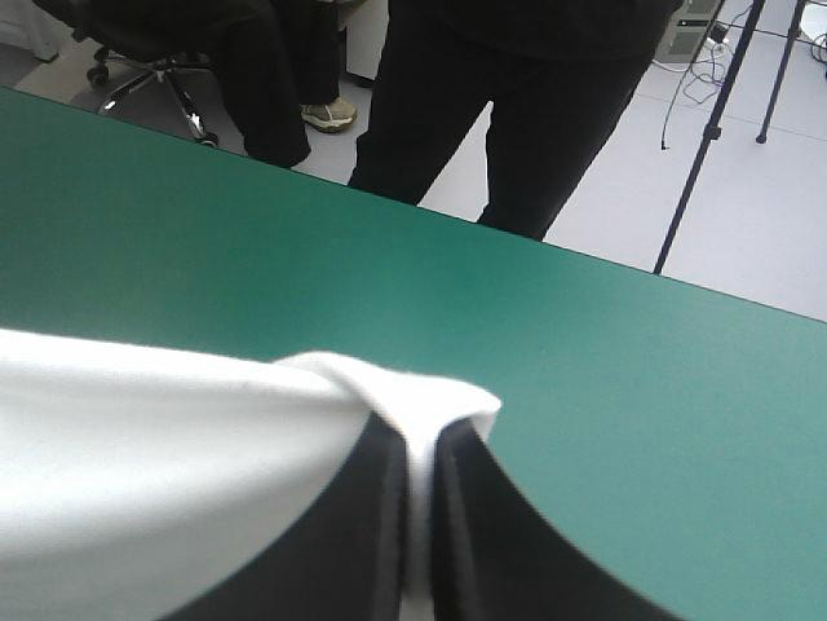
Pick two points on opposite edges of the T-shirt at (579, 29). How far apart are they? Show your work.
Physical size: about 26.3 cm
Edge pixels: (454, 29), (664, 29)
Size in the image = 664 - 454 = 210 px
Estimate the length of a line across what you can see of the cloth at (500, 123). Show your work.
Physical size: about 36.7 cm
Edge pixels: (373, 93), (601, 148)
Size in the image = sqrt((601 - 373)^2 + (148 - 93)^2) = 235 px
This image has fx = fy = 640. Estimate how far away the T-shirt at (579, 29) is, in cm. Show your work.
Distance from the camera = focal length * physical size / size in the image = 640 * 26.3 / 210 = 80.2 cm
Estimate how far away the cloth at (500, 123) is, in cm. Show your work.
Distance from the camera = focal length * physical size / size in the image = 640 * 36.7 / 235 = 99.9 cm
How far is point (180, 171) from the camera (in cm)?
72.7
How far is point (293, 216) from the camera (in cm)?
70.0
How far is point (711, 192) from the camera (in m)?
1.933
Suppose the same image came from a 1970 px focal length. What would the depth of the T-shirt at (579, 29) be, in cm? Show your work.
Distance from the camera = focal length * physical size / size in the image = 1970 * 26.3 / 210 = 246.7 cm
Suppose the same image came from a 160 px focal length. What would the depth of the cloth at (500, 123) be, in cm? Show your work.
Distance from the camera = focal length * physical size / size in the image = 160 * 36.7 / 235 = 25.0 cm
